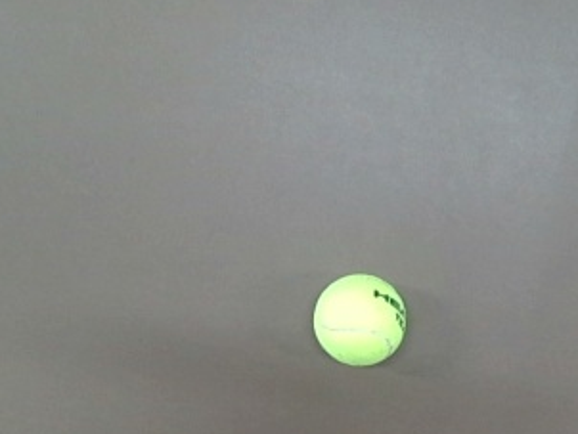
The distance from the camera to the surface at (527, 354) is 54.2cm.
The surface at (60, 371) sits 59.1cm from the camera.
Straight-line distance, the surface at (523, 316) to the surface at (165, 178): 28.9cm.
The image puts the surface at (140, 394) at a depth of 58.2cm.
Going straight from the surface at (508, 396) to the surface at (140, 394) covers 28.7cm.
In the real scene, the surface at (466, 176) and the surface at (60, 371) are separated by 35.0cm, point to point.
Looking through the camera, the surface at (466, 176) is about 54.8cm away.
